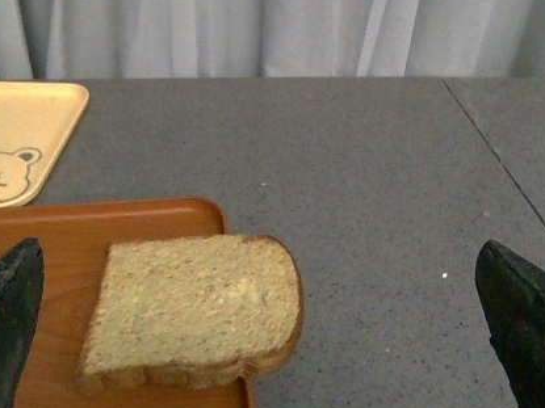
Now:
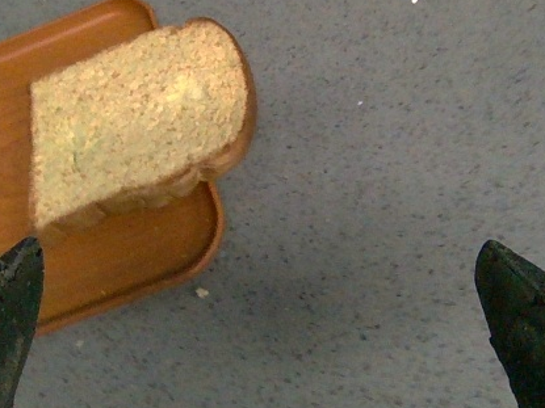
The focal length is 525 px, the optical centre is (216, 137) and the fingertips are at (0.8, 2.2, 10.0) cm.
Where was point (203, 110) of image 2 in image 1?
[258, 314]
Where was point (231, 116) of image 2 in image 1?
[282, 326]
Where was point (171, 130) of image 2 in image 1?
[227, 322]
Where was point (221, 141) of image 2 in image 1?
[269, 345]
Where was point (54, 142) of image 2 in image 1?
[119, 301]
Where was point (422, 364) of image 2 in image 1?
out of view
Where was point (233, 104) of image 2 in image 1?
[285, 316]
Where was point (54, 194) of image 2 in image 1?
[108, 347]
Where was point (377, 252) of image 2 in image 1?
out of view
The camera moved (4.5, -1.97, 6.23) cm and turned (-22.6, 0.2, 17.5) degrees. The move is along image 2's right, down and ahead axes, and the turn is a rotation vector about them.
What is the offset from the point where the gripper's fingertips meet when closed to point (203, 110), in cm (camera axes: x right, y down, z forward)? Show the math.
In image 1: (258, 314)
Lens distortion: small
Without the rotation = (258, 314) rotated by (22.6, -0.2, -17.5) degrees = (272, 84)
Shift in x = 272 - 203 = 69 px
Pixels from centre = 272 - 216 = 56 px
Depth = (focal length * move right - pixels from centre * move ahead) / shift = (525 * 4.5 - 56 * 6.23) / 69 = (2362.5 - 348.88) / 69 = 2013.62 / 69 = 29.2 cm
Right of the camera = (x - centre x) * depth / focal length = (203 - 216) * 29.2 / 525 = -0.7 cm
Down from the camera = (y - centre y) * depth / focal length = (110 - 137) * 29.2 / 525 = -1.5 cm
From the fingertips = (right, down, depth) - fingertips = (-0.7, -1.5, 29.2) - (0.8, 2.2, 10.0) = (-1.5, -3.7, 19.2) cm
Would the fingertips close on that exact spot? no
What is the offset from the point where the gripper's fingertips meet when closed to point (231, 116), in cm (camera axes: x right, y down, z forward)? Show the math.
In image 1: (282, 326)
Lens distortion: small
Without the rotation = (282, 326) rotated by (22.6, -0.2, -17.5) degrees = (297, 88)
Shift in x = 297 - 231 = 66 px
Pixels from centre = 297 - 216 = 81 px
Depth = (focal length * move right - pixels from centre * move ahead) / shift = (525 * 4.5 - 81 * 6.23) / 66 = (2362.5 - 504.63) / 66 = 1857.87 / 66 = 28.1 cm
Right of the camera = (x - centre x) * depth / focal length = (231 - 216) * 28.1 / 525 = 0.8 cm
Down from the camera = (y - centre y) * depth / focal length = (116 - 137) * 28.1 / 525 = -1.1 cm
From the fingertips = (right, down, depth) - fingertips = (0.8, -1.1, 28.1) - (0.8, 2.2, 10.0) = (0.0, -3.3, 18.1) cm
Would the fingertips close on that exact spot? no
